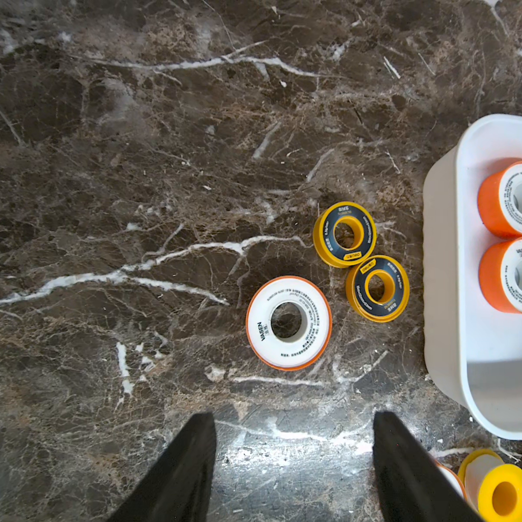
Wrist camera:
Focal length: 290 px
(1) Depth estimate for the white-and-orange spool seen at column 517, row 194, please. Measure in cm. Reply in plain English.
Solution: It's roughly 30.0 centimetres from the lens.
(2) Width of the white spool seen at column 293, row 352 please. Measure in cm. Reply in plain English.
Solution: 7.0 centimetres
(3) Please compute the straight-line distance between the white spool seen at column 293, row 352 and the white-and-orange spool seen at column 517, row 194. Measure in cm. Reply in plain English.
Solution: Straight line: 27.3 centimetres.
